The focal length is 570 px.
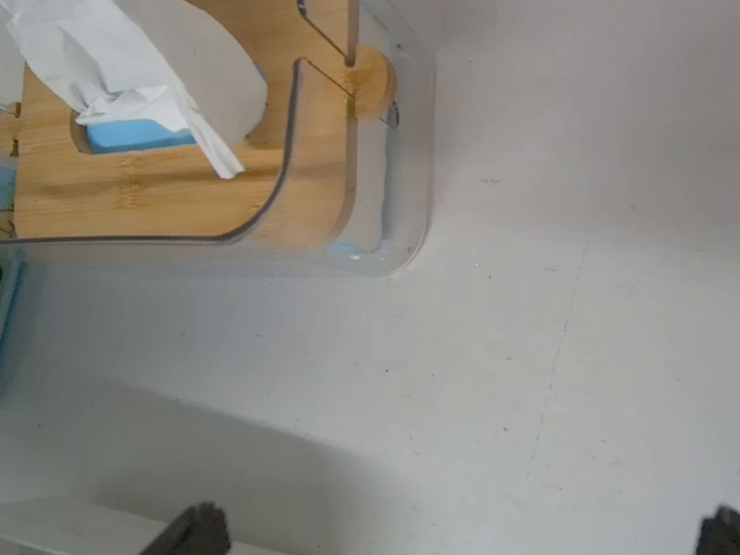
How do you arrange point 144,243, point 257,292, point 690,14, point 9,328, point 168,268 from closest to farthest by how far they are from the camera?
point 144,243, point 690,14, point 257,292, point 168,268, point 9,328

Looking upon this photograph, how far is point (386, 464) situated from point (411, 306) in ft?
0.21

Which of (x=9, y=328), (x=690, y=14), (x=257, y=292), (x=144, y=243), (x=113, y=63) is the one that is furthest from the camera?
(x=9, y=328)

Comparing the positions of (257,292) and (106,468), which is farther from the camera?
(106,468)

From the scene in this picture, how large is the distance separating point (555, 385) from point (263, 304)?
0.487ft

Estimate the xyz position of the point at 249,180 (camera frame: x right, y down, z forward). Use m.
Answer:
(-0.043, -0.035, 0.218)

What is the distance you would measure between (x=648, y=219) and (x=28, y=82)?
282 mm

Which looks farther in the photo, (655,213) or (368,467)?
(368,467)

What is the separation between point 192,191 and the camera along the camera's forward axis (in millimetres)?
231

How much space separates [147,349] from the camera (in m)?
0.33

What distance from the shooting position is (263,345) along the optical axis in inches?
11.75

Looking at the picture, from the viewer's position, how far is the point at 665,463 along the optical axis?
20.7cm

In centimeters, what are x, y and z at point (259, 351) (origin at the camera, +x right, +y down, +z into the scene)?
(-5.2, 3.2, 29.9)

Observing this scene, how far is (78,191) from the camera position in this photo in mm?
262

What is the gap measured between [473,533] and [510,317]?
0.08 meters

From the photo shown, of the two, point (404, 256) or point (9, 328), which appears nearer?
point (404, 256)

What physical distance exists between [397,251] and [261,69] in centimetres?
9.6

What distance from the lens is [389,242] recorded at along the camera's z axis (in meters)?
0.27

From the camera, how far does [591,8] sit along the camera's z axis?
0.773 feet

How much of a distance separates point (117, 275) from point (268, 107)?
0.599ft

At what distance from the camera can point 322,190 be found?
0.663ft

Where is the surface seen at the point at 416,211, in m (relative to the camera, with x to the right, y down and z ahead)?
(0.023, -0.029, 0.263)

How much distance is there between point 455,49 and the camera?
265 mm
